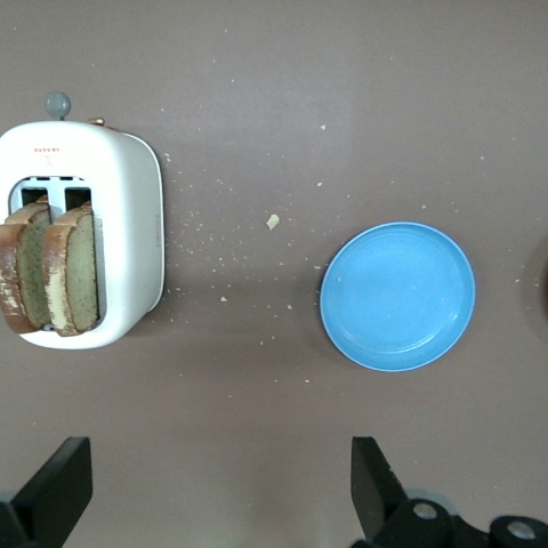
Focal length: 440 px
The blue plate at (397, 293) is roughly 19.7 cm across.
